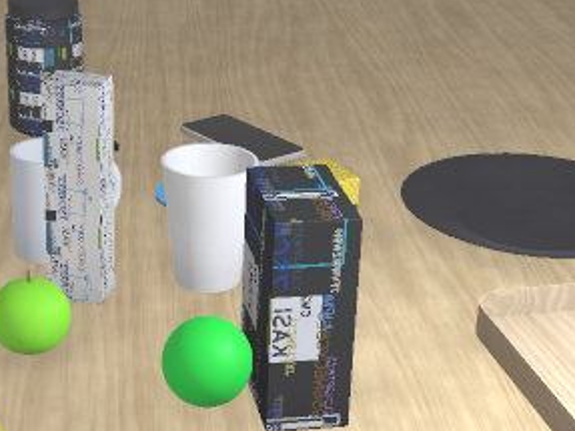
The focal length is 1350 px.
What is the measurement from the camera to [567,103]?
1680mm

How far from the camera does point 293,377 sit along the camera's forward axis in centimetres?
94.7

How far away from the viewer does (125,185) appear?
4.504 feet

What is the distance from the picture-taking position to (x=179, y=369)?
3.141 feet

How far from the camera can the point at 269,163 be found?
4.704 ft

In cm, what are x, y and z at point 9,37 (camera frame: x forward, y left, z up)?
(145.6, 29.9, 19.1)

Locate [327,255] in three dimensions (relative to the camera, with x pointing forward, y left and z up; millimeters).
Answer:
(914, -27, -27)

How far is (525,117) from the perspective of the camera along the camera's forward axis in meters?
1.62

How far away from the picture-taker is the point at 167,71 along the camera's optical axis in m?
1.73

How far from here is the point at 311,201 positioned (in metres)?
0.93

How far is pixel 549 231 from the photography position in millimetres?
1302

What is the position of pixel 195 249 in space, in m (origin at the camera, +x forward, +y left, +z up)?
(1.140, 0.078, -0.029)
